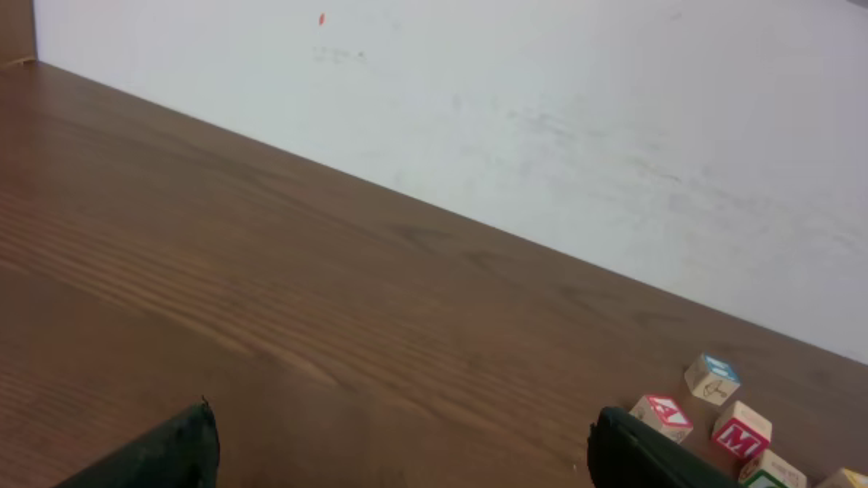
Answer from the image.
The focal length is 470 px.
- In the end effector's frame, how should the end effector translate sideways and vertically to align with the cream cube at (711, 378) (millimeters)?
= right 279, then down 211
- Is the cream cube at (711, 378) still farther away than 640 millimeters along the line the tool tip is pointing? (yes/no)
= no
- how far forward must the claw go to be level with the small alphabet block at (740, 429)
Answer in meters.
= 0.210
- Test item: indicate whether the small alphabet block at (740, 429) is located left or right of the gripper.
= right
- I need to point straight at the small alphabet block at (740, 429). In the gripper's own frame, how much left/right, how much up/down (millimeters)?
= right 270, then down 213
